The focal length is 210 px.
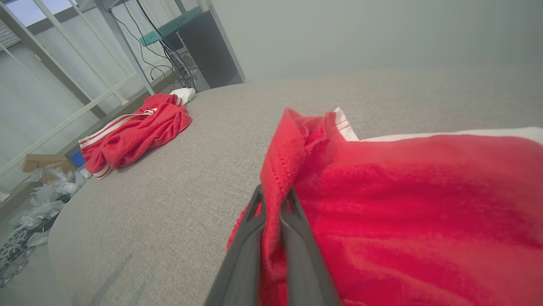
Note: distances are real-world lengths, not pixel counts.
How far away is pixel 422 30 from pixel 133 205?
25.02 inches

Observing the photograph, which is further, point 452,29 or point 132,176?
point 452,29

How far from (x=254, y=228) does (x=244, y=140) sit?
201 mm

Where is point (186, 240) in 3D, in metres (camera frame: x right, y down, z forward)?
(-0.079, 0.066, 0.196)

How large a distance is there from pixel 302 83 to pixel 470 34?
38.0 centimetres

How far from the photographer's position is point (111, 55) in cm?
188.1

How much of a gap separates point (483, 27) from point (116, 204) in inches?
28.19

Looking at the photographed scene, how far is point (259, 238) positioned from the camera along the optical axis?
7.4 cm

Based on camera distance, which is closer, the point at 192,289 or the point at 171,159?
the point at 192,289

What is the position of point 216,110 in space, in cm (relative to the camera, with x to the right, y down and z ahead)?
(-9.9, -10.7, 37.8)

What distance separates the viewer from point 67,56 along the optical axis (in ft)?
5.449

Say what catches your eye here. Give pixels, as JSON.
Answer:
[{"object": "garment", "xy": [403, 204]}]

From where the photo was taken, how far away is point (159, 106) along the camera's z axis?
0.402 meters

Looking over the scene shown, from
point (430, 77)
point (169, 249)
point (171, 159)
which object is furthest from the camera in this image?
point (171, 159)

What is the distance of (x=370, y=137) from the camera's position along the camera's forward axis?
0.635ft

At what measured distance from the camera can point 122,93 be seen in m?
2.029

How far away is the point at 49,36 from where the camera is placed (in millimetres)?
1545

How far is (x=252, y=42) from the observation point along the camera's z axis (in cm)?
67.6
